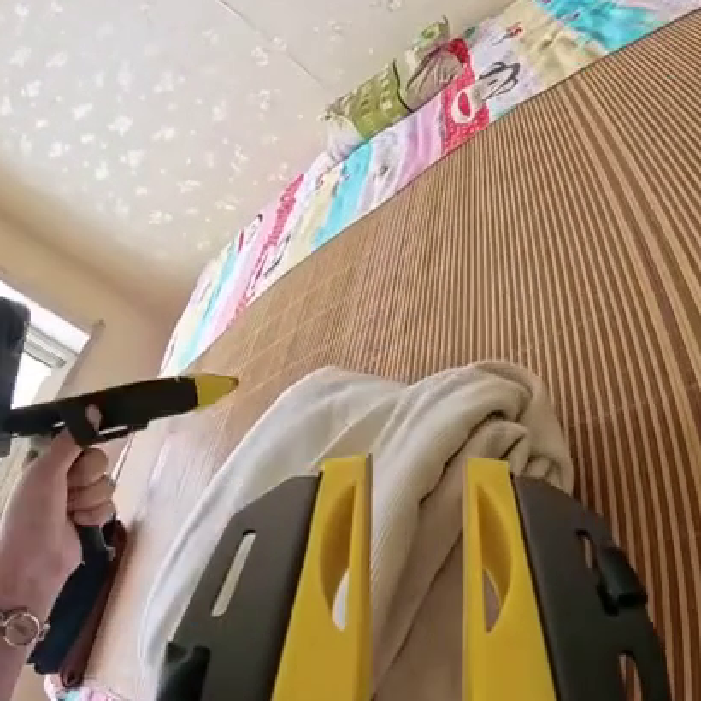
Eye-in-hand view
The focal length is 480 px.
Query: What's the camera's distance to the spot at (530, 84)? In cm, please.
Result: 73.1 centimetres
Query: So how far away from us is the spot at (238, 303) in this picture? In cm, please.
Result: 129.7 centimetres
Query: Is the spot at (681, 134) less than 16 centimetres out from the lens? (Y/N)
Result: N
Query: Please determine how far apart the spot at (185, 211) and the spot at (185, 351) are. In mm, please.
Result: 703 millimetres
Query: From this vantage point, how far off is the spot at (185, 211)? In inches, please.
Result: 74.6 inches
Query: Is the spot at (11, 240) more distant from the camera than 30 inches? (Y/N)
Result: Y
